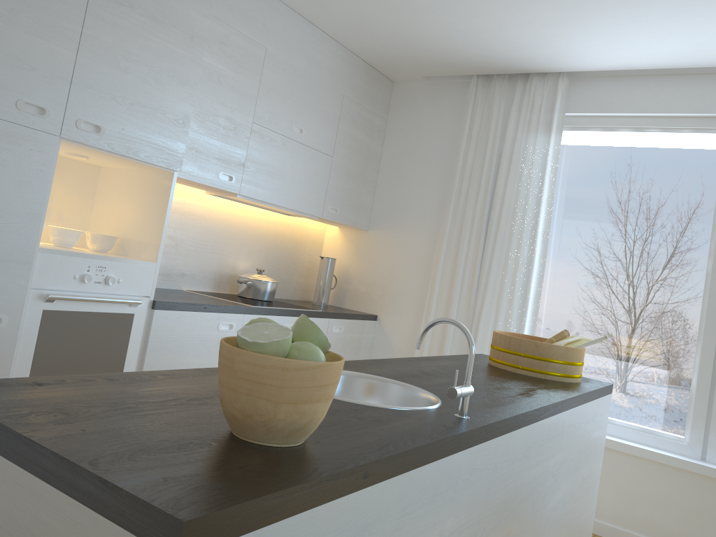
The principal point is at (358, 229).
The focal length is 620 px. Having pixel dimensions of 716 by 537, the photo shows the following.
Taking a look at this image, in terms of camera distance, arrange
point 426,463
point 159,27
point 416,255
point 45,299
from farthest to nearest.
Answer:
1. point 416,255
2. point 159,27
3. point 45,299
4. point 426,463

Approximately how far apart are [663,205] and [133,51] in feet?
9.91

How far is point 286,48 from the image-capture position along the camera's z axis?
12.0 feet

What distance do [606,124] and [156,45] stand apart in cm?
272

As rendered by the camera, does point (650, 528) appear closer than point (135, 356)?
No

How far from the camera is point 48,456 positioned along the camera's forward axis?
0.78 meters

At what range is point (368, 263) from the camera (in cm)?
460

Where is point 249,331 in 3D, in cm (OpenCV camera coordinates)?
(-17, 16, 96)

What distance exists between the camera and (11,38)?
85.5 inches

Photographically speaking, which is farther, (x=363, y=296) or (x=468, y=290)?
(x=363, y=296)

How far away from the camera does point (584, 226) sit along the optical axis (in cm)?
389

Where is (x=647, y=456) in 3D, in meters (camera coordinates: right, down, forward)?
(1.59, 1.25, 3.40)

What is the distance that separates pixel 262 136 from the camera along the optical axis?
357 cm

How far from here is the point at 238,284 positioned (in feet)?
13.0

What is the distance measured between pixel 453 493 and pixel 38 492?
0.79 meters

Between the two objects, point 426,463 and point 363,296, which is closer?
point 426,463

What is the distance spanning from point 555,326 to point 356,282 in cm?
147

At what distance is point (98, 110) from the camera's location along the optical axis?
2.48 m

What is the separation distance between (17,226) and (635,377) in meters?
3.29

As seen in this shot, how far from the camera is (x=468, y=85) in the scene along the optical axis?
438 cm

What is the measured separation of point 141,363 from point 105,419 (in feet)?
6.52

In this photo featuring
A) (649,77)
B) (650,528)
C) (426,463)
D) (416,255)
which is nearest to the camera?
(426,463)

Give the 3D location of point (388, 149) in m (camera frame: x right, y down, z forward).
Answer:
(0.23, -0.60, 4.65)
